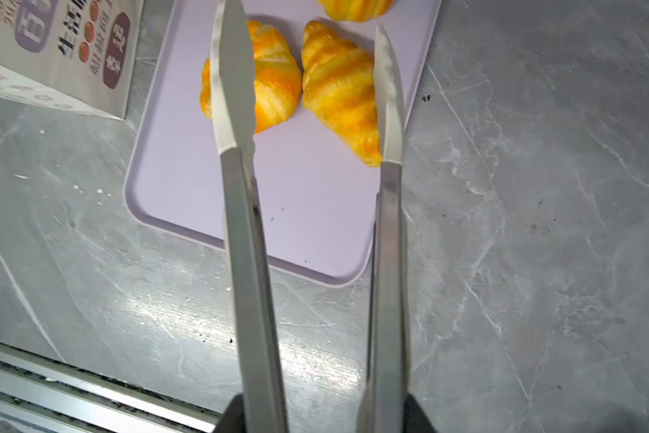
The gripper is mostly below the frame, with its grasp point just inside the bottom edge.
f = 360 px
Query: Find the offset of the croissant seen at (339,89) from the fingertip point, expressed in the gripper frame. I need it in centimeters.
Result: Right 2.1 centimetres, up 2.6 centimetres and forward 28.6 centimetres.
